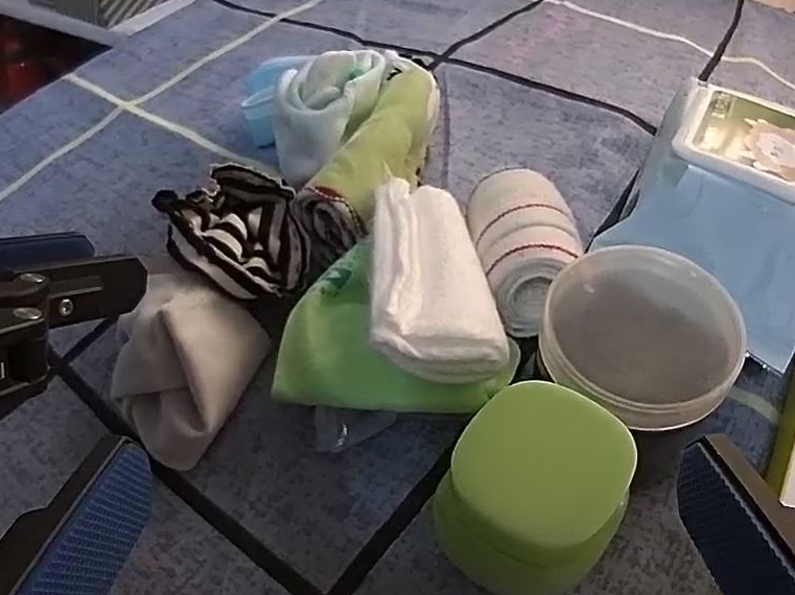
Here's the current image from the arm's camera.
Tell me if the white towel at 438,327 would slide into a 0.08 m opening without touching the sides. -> Yes.
